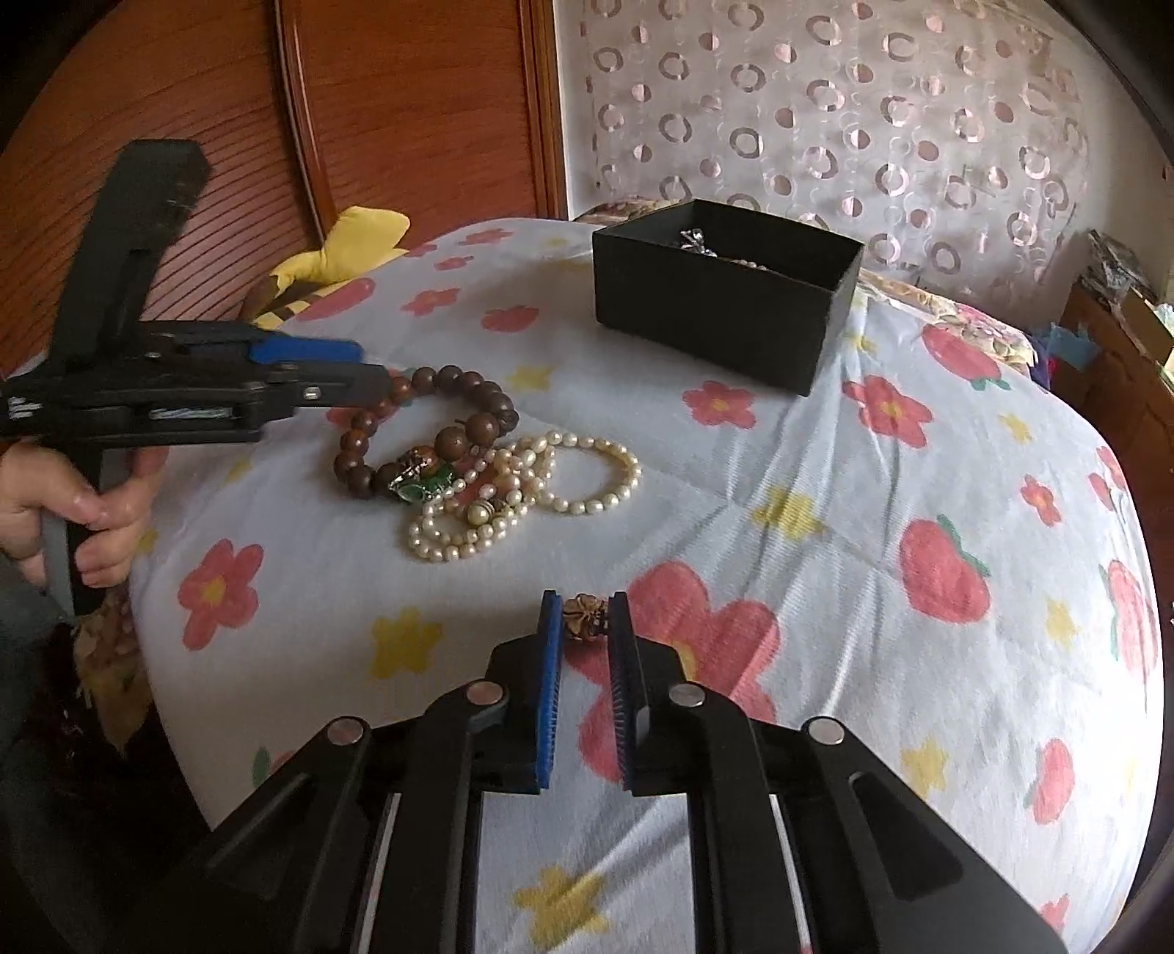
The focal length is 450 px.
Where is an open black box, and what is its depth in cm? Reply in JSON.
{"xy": [720, 323], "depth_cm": 19.7}
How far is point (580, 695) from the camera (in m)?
0.117
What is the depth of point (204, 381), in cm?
10.3
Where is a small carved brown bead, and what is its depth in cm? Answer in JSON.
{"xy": [588, 617], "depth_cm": 12.8}
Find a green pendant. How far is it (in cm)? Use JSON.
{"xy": [430, 485], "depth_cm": 16.0}
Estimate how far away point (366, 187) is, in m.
0.668
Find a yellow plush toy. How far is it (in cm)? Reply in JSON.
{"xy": [353, 235], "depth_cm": 52.3}
